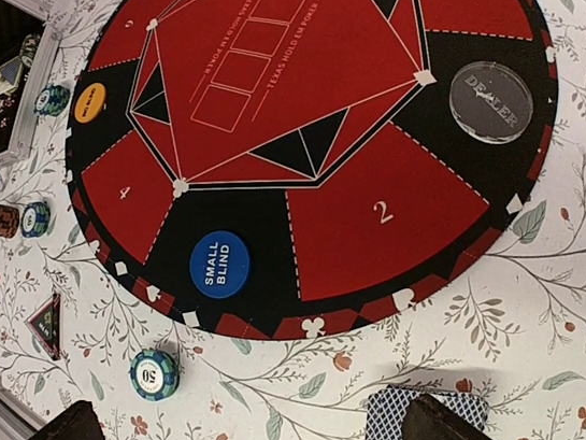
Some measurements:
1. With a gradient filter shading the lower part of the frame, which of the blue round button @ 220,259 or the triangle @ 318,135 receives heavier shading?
the blue round button
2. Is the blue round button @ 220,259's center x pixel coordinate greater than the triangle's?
no
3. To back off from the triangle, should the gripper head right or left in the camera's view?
left
